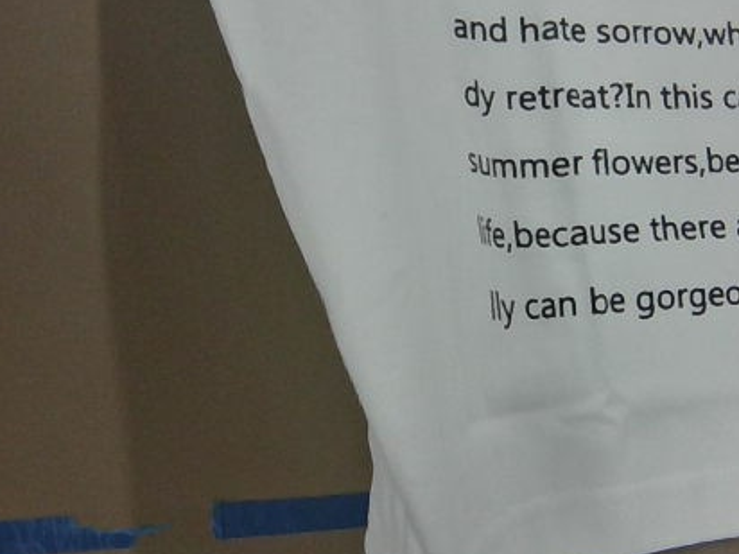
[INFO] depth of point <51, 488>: 23.6 centimetres
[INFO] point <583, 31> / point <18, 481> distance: 21.3 centimetres
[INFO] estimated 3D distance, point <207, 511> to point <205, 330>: 5.1 centimetres
